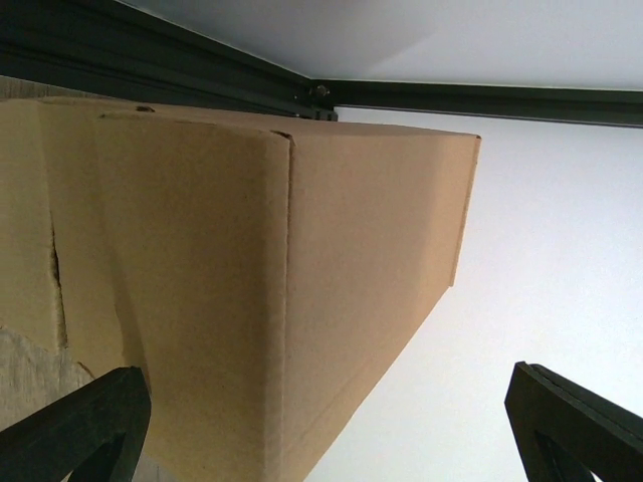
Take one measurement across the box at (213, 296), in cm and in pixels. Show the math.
True size ≈ 17.6 cm
Edges: (20, 279), (426, 315)
Size in the image = √((426 - 20)² + (315 - 279)²) = 408 px
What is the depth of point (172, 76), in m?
0.319
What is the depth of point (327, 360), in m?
0.104
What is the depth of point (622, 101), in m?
0.368
